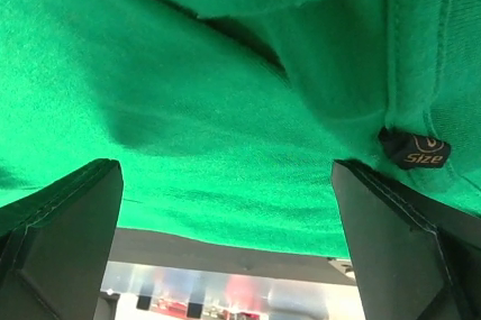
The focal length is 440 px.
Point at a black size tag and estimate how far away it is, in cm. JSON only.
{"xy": [414, 148], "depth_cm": 11.4}
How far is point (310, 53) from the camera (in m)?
0.094
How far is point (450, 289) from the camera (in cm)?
7.4
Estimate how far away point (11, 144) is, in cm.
17.7
